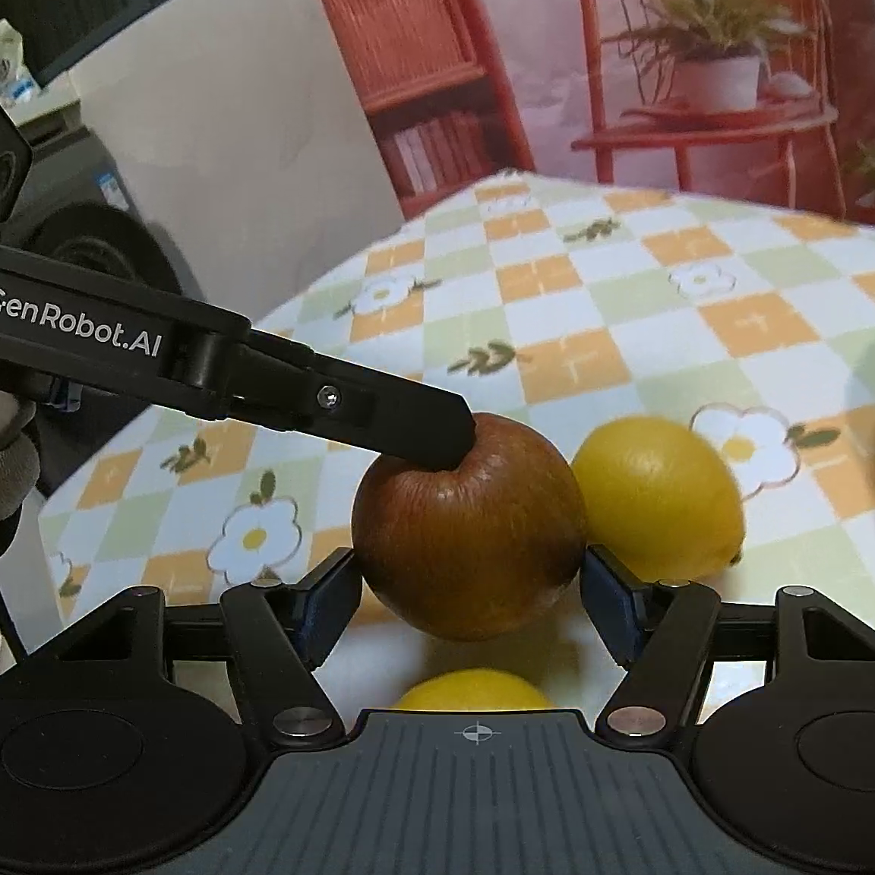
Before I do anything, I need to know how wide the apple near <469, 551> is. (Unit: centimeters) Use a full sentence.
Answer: The width of the apple near <469, 551> is 5.5 centimeters.
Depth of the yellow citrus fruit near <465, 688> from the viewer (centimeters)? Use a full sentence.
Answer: Looking through the camera, the yellow citrus fruit near <465, 688> is about 12.9 centimeters away.
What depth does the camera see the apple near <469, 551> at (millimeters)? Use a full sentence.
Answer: The depth of the apple near <469, 551> is 120 millimeters.
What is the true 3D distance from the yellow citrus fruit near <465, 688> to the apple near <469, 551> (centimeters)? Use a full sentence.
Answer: The actual distance between the yellow citrus fruit near <465, 688> and the apple near <469, 551> is close to 3.9 centimeters.
